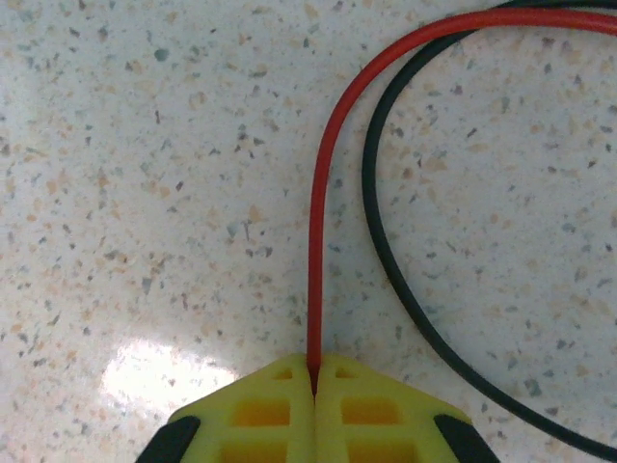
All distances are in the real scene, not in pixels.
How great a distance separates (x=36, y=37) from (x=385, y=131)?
8.9 centimetres

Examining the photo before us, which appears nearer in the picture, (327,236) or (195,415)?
(195,415)

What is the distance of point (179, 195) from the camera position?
94 mm

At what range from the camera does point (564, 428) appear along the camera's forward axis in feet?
0.290

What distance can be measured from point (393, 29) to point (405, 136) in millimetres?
24

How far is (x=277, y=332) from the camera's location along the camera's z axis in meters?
0.096

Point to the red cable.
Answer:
[316, 241]

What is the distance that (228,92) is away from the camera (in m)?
0.090

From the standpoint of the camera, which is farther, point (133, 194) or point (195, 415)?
point (133, 194)

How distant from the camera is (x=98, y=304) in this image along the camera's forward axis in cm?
10.0

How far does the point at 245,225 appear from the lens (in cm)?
9.3

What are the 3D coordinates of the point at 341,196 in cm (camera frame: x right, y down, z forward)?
(0.8, -0.9, 9.0)

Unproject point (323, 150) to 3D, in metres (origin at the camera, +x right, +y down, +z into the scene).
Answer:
(0.003, -0.019, 0.086)

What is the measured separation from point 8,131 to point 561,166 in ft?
0.445

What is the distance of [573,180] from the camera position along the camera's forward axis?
0.085 meters

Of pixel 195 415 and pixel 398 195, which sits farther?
pixel 398 195

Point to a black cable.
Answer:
(388,258)

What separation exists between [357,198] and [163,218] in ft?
0.160

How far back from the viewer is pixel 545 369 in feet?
0.299
